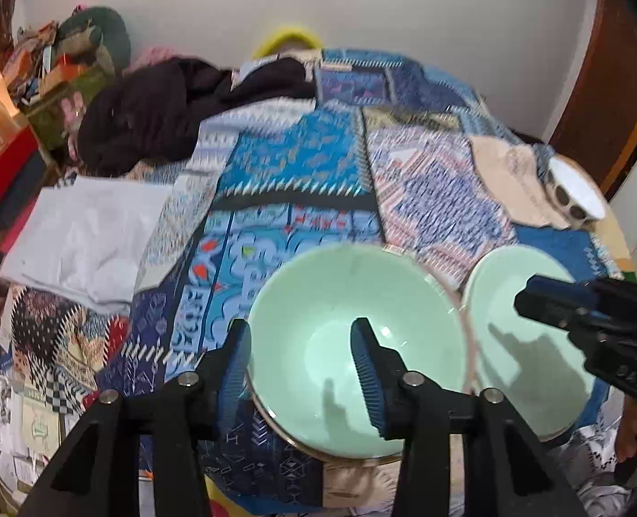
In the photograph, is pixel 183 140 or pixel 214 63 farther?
pixel 214 63

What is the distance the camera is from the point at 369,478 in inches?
5.79

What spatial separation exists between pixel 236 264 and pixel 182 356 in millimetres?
93

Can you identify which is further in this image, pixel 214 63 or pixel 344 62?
pixel 214 63

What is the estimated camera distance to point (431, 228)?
0.26 meters

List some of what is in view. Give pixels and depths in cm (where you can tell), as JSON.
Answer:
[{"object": "folded white cloth", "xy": [85, 235], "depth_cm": 37.9}, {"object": "mint-green bowl", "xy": [347, 326]}, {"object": "beige-rimmed dish", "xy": [463, 328], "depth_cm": 16.1}]

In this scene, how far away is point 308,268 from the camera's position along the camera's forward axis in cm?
17.7

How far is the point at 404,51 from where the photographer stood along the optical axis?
112.2 centimetres

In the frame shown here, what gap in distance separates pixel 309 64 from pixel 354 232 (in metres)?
0.59

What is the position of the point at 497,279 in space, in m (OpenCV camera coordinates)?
(0.161, 0.019, 0.211)

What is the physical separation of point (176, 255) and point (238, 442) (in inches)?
7.77

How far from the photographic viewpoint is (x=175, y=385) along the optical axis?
0.227 feet

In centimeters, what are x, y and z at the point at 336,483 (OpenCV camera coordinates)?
(1.5, 15.9, 14.9)

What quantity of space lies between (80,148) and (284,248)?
2.231 feet

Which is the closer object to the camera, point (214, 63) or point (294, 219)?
point (294, 219)

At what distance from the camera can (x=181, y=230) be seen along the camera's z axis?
1.056 ft

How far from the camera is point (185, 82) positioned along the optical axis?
19.18 inches

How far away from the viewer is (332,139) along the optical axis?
346 millimetres
